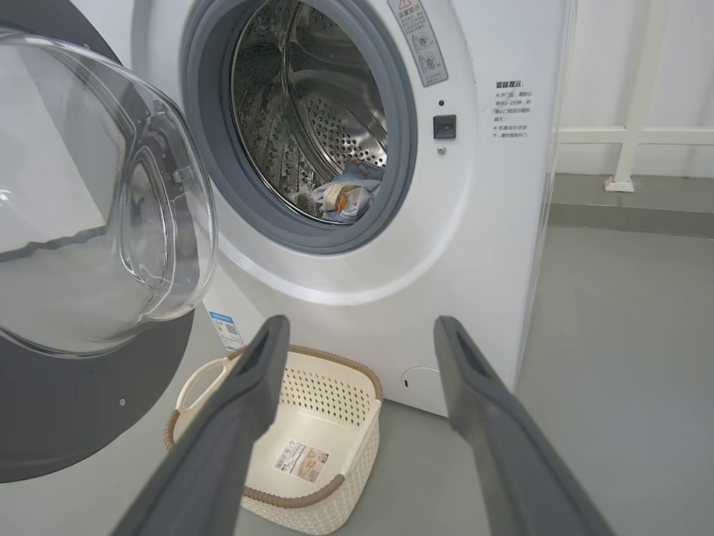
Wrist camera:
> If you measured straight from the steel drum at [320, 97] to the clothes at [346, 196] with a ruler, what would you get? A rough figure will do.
28 centimeters
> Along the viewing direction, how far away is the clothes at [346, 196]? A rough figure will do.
54 centimeters
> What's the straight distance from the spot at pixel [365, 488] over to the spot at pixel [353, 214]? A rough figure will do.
38 centimeters
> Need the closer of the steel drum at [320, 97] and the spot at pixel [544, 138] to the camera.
the spot at pixel [544, 138]
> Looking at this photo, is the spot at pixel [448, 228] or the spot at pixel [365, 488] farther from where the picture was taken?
the spot at pixel [365, 488]
